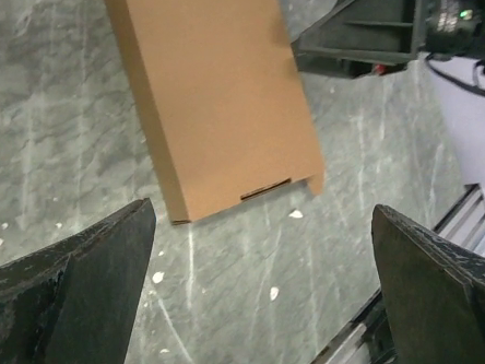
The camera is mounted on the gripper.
fingers to the box at (203,57) forward along the gripper's pointing direction: 16.1 cm
the box at (203,57) offset from gripper (L/R): left by 4.7 cm
